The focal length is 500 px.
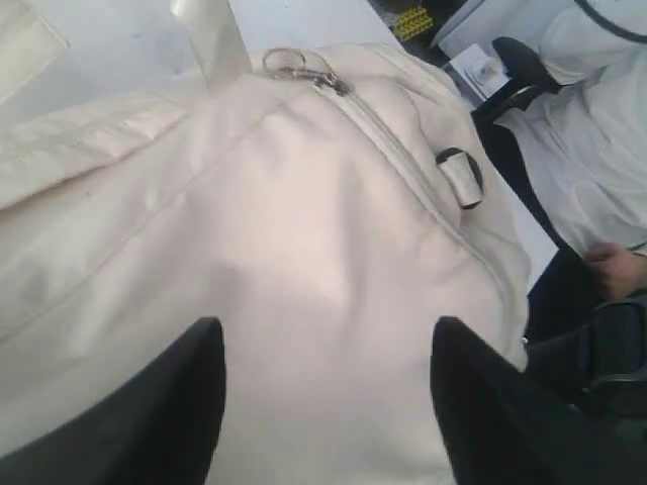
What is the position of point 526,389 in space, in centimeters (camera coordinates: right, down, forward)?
(3.4, 2.8, 8.4)

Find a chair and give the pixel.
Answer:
[521, 66]

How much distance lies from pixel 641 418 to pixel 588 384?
0.183 ft

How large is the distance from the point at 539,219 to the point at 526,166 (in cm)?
11.2

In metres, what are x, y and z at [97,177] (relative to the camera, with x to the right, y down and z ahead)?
(-0.160, -0.030, 0.358)

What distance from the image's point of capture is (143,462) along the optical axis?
7.9 centimetres

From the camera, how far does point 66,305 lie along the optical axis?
1.021ft

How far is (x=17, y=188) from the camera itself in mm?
332

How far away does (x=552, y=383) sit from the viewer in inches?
19.01

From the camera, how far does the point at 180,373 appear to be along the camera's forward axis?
0.313 ft

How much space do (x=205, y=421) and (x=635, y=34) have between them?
2.941 ft

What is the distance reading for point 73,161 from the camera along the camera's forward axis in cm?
35.5

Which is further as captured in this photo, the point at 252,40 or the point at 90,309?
the point at 252,40

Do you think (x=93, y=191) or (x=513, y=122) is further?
(x=513, y=122)

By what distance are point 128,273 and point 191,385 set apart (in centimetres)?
24.8

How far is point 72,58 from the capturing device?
1.602 feet

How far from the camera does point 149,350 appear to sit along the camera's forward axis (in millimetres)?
320
